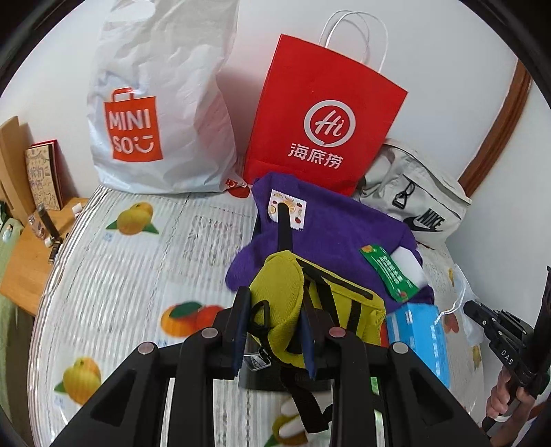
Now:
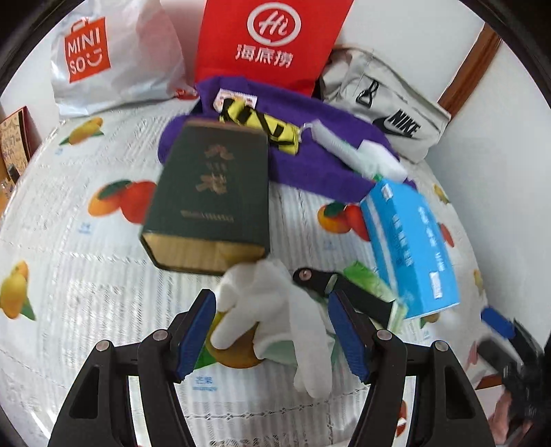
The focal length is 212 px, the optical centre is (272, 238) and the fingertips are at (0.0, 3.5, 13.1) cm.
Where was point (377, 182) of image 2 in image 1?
[403, 305]
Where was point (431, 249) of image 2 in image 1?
[433, 359]
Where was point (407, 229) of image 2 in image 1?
[418, 348]
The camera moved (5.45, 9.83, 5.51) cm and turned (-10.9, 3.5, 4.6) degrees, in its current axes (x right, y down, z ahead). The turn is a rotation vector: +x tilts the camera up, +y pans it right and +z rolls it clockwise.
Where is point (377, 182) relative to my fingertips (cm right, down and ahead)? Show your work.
Match in image 1: (403, 305)
Lens distortion: too large to triangulate
Depth by eye ≈ 21.9 cm
Right of the camera ≈ 12.4 cm
Down from the camera ≈ -6.6 cm
From the fingertips = (right, down, depth) - fingertips = (12.4, -6.6, 21.9) - (0.0, 3.5, 13.1) = (12.4, -10.1, 8.8) cm
Is that point where the fingertips would close? no
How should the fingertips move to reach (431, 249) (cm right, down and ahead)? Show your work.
Match in image 1: (433, 359)
Lens distortion: too large to triangulate
Depth by eye ≈ 17.3 cm
Right of the camera ≈ 16.5 cm
Down from the camera ≈ 1.1 cm
From the fingertips = (right, down, depth) - fingertips = (16.5, 1.1, 17.3) - (0.0, 3.5, 13.1) = (16.5, -2.4, 4.2) cm
Is that point where the fingertips would close? no
